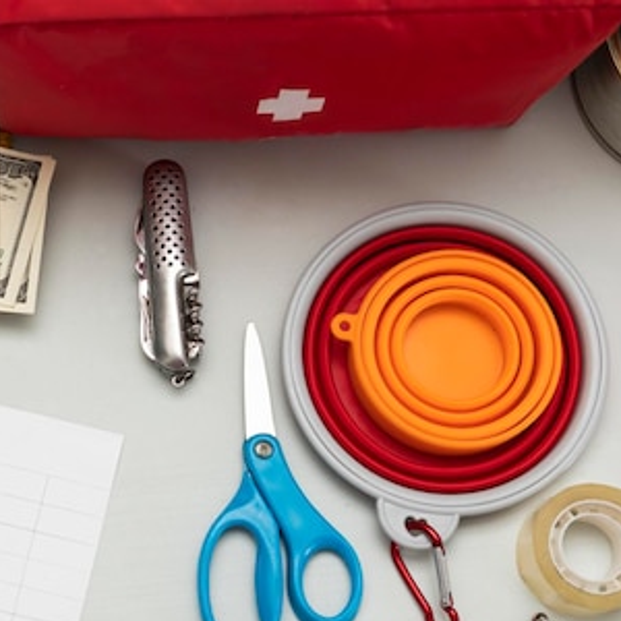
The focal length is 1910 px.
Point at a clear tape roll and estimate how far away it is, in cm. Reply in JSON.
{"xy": [611, 526], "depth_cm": 75.7}
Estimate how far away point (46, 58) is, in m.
0.707
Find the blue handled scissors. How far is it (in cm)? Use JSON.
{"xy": [272, 530], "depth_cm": 75.6}
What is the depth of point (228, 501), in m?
0.763
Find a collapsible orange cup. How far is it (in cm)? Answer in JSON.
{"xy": [454, 352], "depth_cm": 76.7}
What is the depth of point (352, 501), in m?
0.766
